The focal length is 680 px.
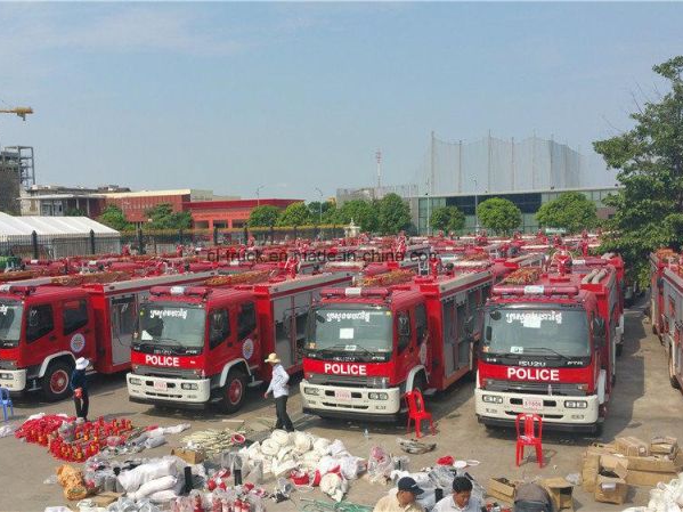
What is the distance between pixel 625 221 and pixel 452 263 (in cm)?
915

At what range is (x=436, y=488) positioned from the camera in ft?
28.0

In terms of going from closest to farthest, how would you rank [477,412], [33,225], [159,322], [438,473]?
[438,473] < [477,412] < [159,322] < [33,225]

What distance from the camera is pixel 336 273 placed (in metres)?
18.1

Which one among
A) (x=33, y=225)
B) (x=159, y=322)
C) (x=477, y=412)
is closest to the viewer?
(x=477, y=412)

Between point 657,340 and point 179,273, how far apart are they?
14.3 m

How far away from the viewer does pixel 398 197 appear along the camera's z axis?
75.5 meters

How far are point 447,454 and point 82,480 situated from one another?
5.63 metres

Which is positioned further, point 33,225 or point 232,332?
point 33,225

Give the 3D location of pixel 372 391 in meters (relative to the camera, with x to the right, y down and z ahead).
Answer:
(0.53, 2.37, 11.88)

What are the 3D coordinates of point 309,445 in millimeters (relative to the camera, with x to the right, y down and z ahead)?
(-513, 3032, 10880)

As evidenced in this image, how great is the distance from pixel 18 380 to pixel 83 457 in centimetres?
381

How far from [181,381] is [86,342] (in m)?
3.87

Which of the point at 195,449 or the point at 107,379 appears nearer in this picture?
the point at 195,449

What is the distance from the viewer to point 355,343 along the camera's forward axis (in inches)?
479

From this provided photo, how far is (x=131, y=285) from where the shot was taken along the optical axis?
54.0 feet

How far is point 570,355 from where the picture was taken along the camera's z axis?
1089 centimetres

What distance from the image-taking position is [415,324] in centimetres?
1279

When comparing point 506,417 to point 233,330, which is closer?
point 506,417

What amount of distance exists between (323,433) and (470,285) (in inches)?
207

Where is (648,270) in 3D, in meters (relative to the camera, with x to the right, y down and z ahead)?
(10.28, 0.50, 23.11)

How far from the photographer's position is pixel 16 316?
47.0ft

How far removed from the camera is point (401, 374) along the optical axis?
39.9 ft
